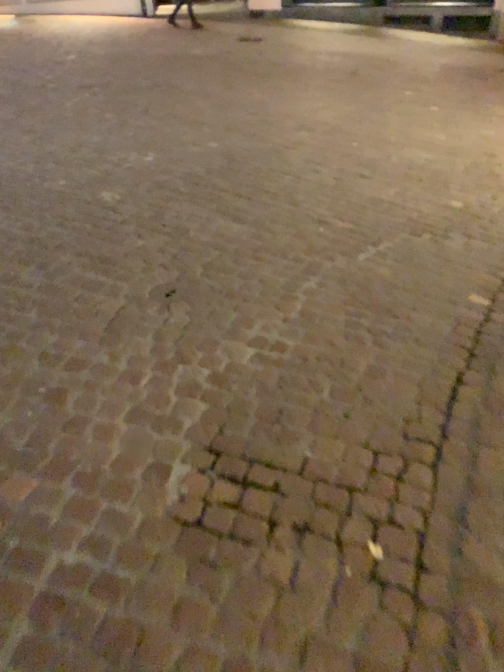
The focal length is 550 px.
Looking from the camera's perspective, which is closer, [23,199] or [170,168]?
[23,199]

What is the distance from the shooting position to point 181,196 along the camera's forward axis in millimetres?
3627

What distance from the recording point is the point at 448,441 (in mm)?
1780

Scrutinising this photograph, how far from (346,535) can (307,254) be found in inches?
69.3

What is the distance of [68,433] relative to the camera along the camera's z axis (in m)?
1.76

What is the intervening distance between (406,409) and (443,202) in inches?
89.9

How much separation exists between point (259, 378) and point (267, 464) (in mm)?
423

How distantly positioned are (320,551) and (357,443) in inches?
17.1

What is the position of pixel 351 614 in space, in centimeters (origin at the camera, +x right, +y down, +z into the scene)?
(23, 66, 127)

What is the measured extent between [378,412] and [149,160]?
124 inches

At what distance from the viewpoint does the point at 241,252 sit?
2943 millimetres

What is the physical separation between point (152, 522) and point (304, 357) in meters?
0.92

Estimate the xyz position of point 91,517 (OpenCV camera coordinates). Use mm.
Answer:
(-429, 508, 1482)

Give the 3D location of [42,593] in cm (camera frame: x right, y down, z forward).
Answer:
(-49, 62, 129)

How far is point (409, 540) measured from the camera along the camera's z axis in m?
1.45

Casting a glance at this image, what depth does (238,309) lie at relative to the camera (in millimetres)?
2434

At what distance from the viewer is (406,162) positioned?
4.48 meters

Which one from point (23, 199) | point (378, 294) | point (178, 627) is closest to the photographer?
point (178, 627)

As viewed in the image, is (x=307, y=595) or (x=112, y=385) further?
(x=112, y=385)

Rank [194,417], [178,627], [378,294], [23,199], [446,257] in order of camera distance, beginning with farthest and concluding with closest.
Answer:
[23,199] → [446,257] → [378,294] → [194,417] → [178,627]

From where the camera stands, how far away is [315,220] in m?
3.36

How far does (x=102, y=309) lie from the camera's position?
2.40m

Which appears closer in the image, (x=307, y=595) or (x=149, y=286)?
(x=307, y=595)
